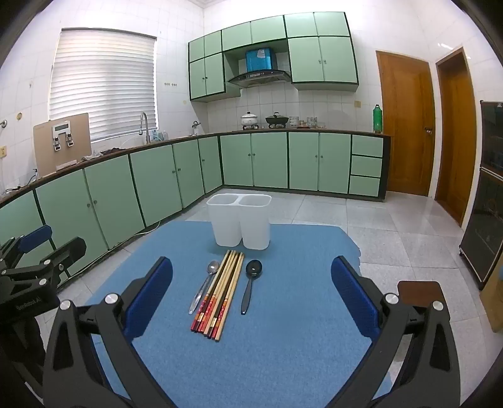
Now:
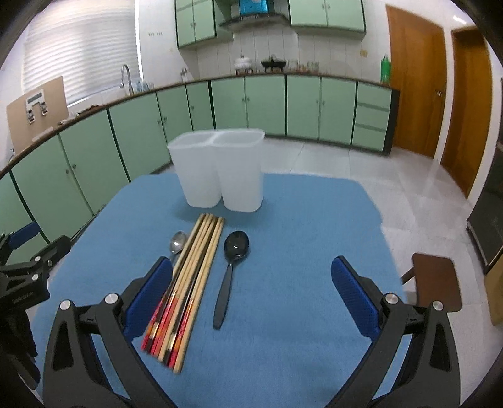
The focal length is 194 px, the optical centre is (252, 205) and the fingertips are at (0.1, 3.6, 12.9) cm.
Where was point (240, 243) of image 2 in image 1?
[256, 267]
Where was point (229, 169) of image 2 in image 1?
[249, 221]
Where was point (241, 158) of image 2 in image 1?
[257, 214]
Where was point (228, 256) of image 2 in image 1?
[248, 274]
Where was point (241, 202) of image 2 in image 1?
[255, 243]
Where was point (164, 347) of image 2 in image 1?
[208, 326]
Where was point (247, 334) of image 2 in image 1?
[262, 316]
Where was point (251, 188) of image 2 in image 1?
[263, 234]
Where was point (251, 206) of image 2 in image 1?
[262, 245]
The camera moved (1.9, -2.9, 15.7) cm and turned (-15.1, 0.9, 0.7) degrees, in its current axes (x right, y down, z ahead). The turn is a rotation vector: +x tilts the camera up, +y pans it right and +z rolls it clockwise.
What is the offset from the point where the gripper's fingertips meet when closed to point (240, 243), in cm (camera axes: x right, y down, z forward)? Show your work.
Match in image 1: (256, 267)
Lens distortion: small
Corrected for the turn = (256, 267) rotated by (15.1, -0.9, -0.7) degrees = (253, 214)
Shift in y = 214 − 243 = -29 px
Pixels from centre = 214 − 205 = 9 px
Depth = (focal length × move down − pixels from centre × move ahead) / shift = (194 × (-2.9) − 9 × 15.7) / (-29) = (-562.6 − 141.3) / (-29) = -703.9 / (-29) = 24.3 cm
Right of the camera = (x − centre x) × depth / focal length = (240 − 252) × 24.3 / 194 = -1.5 cm
Down from the camera = (y − centre y) × depth / focal length = (243 − 205) × 24.3 / 194 = 4.8 cm
Offset = (right, down, depth) − fingertips = (-1.5, 4.8, 24.3) − (0.1, 3.6, 12.9) = (-1.6, 1.2, 11.4) cm
Is that point where the fingertips would close? no
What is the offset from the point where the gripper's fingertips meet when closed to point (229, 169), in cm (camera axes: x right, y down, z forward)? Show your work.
Match in image 1: (249, 221)
Lens distortion: small
Corrected for the turn = (249, 221) rotated by (15.1, -0.9, -0.7) degrees = (246, 169)
Shift in x = 246 − 229 = 17 px
Pixels from centre = 246 − 252 = -6 px
Depth = (focal length × move right − pixels from centre × move ahead) / shift = (194 × 1.9 − (-6) × 15.7) / 17 = (368.6 − (-94.2)) / 17 = 462.8 / 17 = 27.2 cm
Right of the camera ≈ -3.2 cm
Down from the camera ≈ -5.2 cm
Offset = (right, down, depth) − fingertips = (-3.2, -5.2, 27.2) − (0.1, 3.6, 12.9) = (-3.3, -8.8, 14.3) cm
Is that point where the fingertips would close? no
